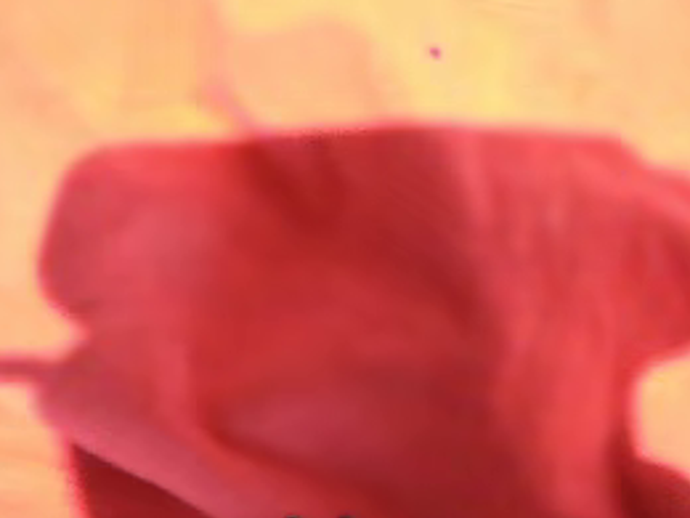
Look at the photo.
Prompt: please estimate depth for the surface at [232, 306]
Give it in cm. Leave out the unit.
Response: 16.9

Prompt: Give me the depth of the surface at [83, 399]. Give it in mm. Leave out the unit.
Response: 170

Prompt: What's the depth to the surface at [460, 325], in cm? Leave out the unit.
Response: 16.2

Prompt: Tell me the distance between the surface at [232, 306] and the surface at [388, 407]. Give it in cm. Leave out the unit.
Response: 2.7

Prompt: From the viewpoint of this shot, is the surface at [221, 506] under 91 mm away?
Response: no

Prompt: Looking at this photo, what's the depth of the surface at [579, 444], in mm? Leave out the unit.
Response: 157

